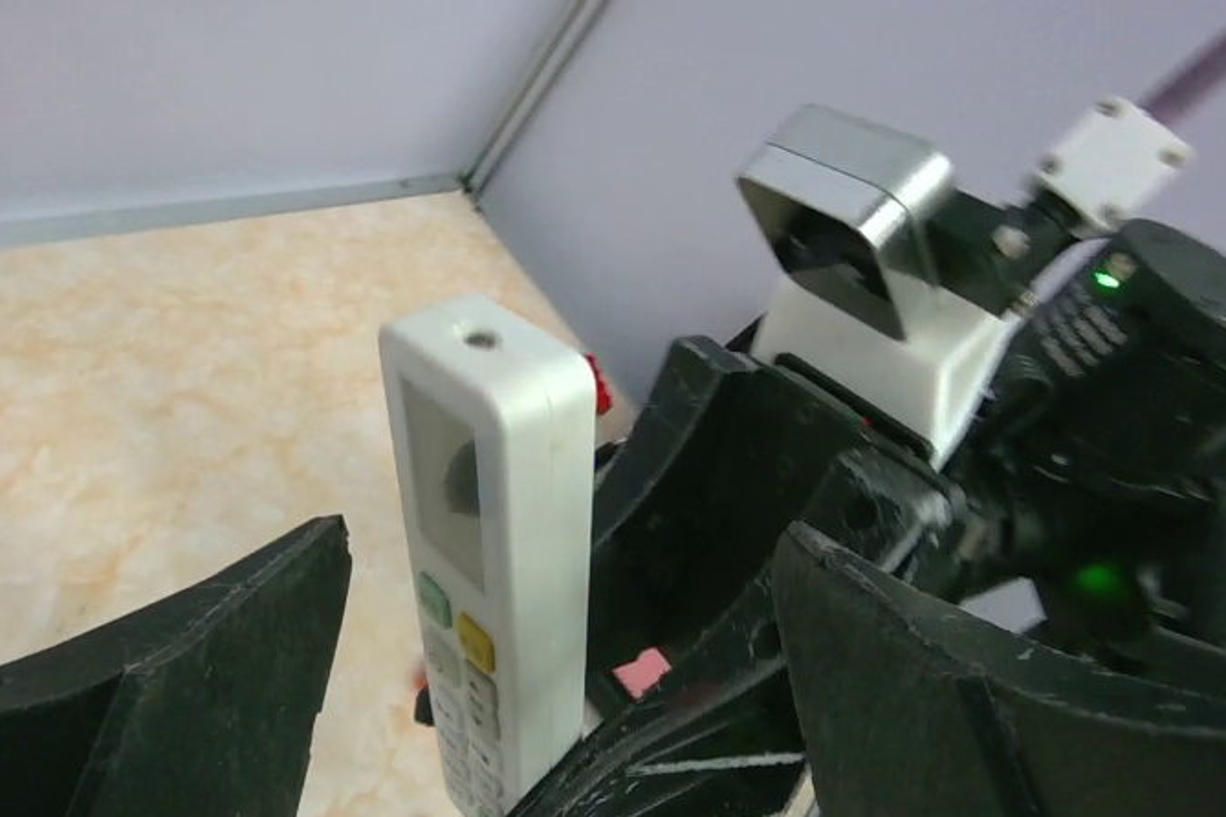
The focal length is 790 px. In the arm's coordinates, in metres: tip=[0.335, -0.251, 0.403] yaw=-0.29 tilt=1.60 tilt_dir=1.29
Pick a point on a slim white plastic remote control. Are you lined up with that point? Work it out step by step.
Slim white plastic remote control: pixel (488, 530)
Where the gripper would land if lowered vertically: (553, 542)
Gap right in the picture: about -0.018 m
Gap up in the picture: about -0.010 m
Picture right, in the arm's axes = (cos(yaw), sin(yaw)) = (cos(-0.29), sin(-0.29)) = (0.958, -0.286)
Picture up, in the arm's axes = (-sin(yaw), cos(yaw)) = (0.286, 0.958)
Move = gap right * picture right + gap up * picture up = -0.018 * (0.958, -0.286) + (-0.010) * (0.286, 0.958) = (-0.020, -0.004) m
Target = tip + move = (0.335, -0.251) + (-0.020, -0.004) = (0.315, -0.255) m
Distance to move = sqrt((-0.020)^2 + (-0.004)^2) = 0.02040 m
Lined up (within 0.02 m)? 0.02040 >= 0.02, so no
